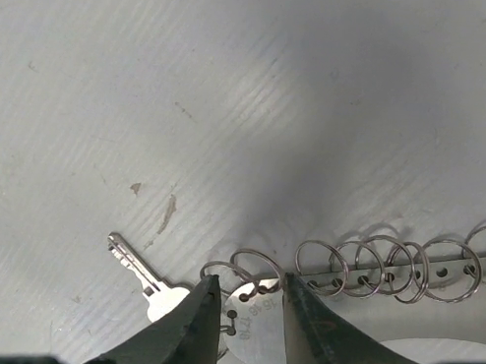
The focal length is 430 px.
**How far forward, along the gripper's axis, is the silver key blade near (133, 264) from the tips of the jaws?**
The silver key blade near (133, 264) is 2.4 centimetres ahead.

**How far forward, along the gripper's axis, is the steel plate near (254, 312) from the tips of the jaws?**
The steel plate near (254, 312) is 0.9 centimetres ahead.

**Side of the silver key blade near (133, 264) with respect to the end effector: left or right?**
left

